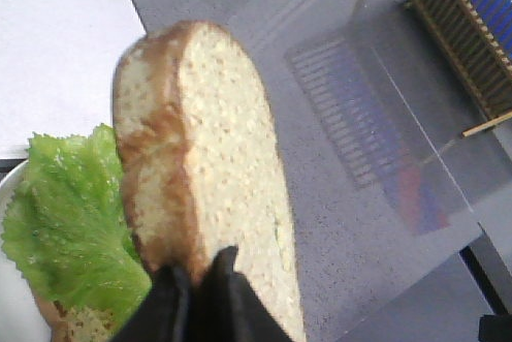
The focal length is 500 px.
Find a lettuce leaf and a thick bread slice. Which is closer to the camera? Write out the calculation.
Lettuce leaf: pixel (66, 237), depth ≈ 28.6 cm
Thick bread slice: pixel (203, 185), depth ≈ 11.9 cm
Compare the depths: 11.9 < 28.6
Closer to the camera: thick bread slice
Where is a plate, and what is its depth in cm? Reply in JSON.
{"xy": [18, 332], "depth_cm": 27.5}
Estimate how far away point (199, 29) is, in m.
0.130
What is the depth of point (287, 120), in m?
0.625
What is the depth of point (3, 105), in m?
0.342
